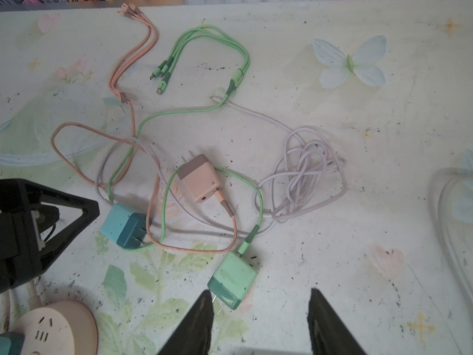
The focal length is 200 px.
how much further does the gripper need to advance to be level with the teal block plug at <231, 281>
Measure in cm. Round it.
9 centimeters
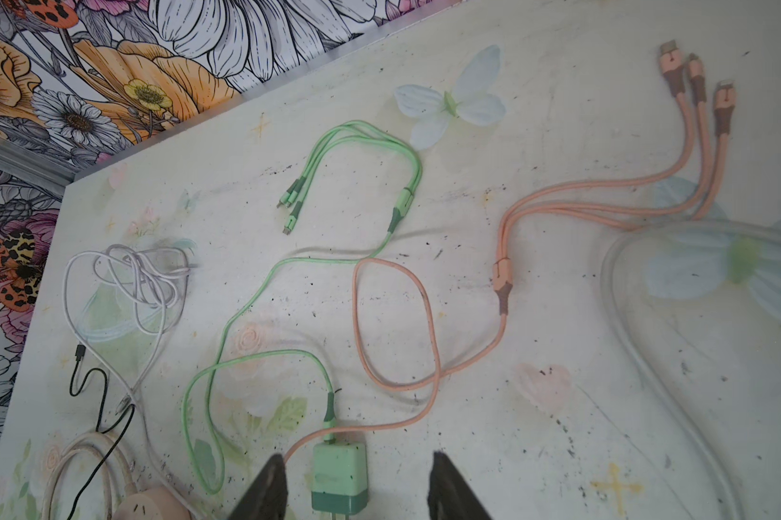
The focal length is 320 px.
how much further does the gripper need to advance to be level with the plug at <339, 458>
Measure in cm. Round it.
11 centimeters
